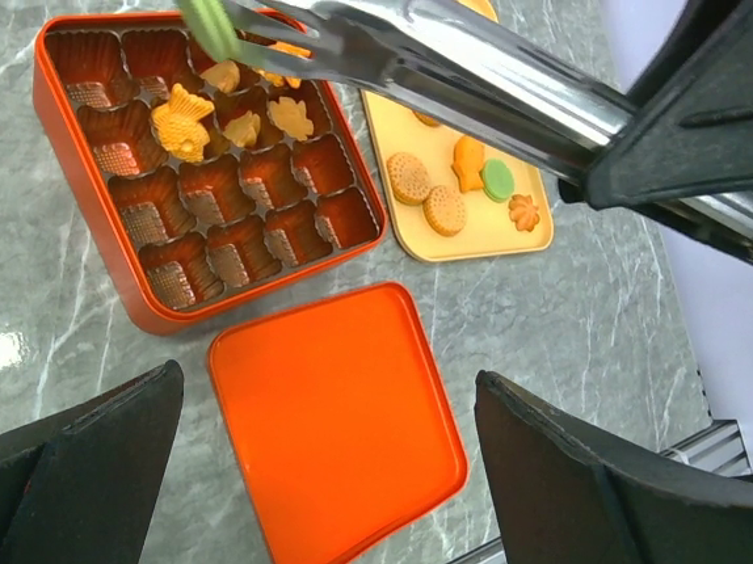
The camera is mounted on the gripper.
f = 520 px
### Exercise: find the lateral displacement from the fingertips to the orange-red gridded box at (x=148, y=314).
Left 4.3 inches

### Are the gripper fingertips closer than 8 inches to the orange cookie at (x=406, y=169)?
No

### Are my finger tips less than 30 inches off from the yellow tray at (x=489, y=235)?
Yes

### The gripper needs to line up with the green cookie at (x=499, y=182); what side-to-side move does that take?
Right 6.3 inches

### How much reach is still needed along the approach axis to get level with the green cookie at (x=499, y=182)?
14.5 inches

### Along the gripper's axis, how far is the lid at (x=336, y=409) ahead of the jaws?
4.5 inches

